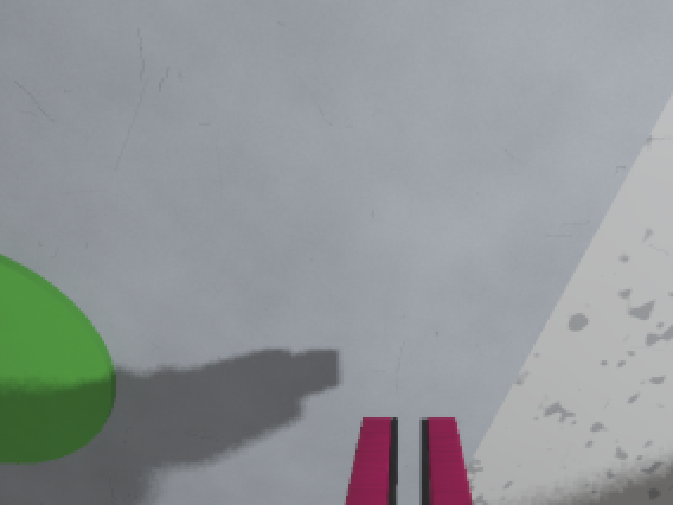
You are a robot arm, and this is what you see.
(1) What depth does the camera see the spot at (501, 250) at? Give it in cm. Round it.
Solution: 18
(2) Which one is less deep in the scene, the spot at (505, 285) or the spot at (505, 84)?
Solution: spot at (505, 84)
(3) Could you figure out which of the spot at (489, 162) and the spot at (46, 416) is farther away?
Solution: spot at (46, 416)
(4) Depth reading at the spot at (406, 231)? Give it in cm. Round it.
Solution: 18
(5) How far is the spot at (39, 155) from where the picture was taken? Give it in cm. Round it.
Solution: 18
